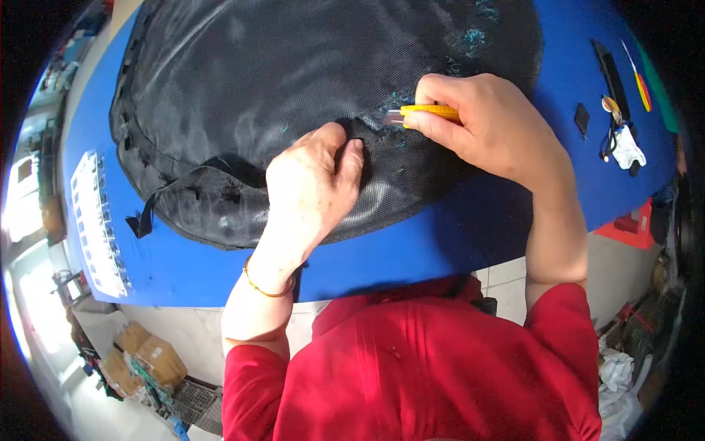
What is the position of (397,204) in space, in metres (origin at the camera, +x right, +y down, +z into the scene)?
(0.054, -0.028, 0.249)

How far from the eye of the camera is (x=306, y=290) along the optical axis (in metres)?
0.30

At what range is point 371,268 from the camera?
11.06 inches

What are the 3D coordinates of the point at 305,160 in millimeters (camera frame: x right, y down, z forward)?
(-36, -56, 175)

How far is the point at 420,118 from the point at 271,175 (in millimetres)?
149

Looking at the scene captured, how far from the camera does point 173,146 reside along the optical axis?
0.26 meters

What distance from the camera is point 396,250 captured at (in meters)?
0.27

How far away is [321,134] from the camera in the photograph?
18.6 cm

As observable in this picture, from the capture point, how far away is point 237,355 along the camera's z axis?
0.785 ft

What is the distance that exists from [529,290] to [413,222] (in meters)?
0.22

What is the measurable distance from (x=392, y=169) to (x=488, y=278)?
105.5cm

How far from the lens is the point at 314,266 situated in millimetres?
289

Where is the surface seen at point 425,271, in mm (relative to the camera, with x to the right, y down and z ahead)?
(97, 53, 276)

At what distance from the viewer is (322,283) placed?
29.6cm

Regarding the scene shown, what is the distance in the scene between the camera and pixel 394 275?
28.2 cm
